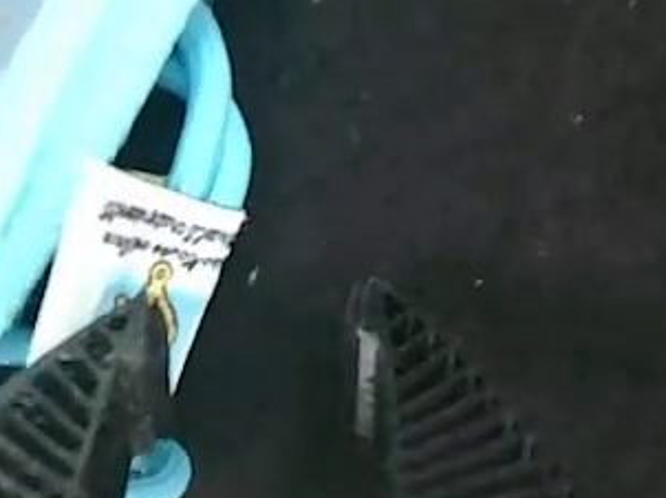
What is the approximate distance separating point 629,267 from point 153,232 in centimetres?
6.9

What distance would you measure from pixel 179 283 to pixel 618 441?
7.3 centimetres

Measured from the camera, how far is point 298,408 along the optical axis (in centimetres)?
14.9

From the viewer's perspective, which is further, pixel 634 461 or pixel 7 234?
pixel 634 461

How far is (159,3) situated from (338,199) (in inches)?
1.50

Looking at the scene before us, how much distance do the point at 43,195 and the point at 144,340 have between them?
21 mm

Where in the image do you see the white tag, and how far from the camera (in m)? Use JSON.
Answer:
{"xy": [129, 258], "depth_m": 0.122}

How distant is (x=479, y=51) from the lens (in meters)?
0.13

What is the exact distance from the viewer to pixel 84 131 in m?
0.12

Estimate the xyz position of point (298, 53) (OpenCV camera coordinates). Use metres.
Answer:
(-0.004, -0.025, 0.130)

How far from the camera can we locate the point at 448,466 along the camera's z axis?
4.02 inches

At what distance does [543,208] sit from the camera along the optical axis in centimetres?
14.2

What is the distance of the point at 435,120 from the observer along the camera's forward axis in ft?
0.45

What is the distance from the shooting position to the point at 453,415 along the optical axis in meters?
0.11

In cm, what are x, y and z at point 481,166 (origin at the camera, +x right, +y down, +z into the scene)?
(2.0, -1.1, 13.9)

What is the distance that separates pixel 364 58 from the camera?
131 mm
